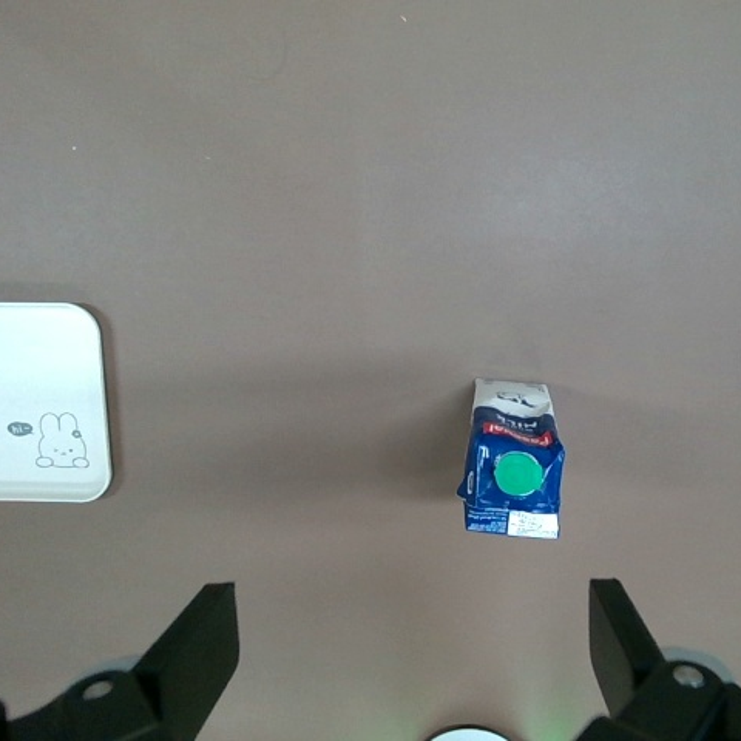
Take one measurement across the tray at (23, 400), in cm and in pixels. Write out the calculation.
Physical size ≈ 22.1 cm
Edges: (33, 303), (33, 500)
Apparent size = 500 − 303 = 197 px
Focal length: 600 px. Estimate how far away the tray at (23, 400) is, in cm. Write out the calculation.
Distance = focal length × physical size ÷ apparent size = 600 × 22.1 ÷ 197 = 67.3 cm
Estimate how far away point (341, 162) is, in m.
0.595
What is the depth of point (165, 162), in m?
0.601
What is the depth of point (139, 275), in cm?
62.2
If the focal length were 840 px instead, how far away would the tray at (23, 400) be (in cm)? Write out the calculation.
Distance = focal length × physical size ÷ apparent size = 840 × 22.1 ÷ 197 = 94.2 cm
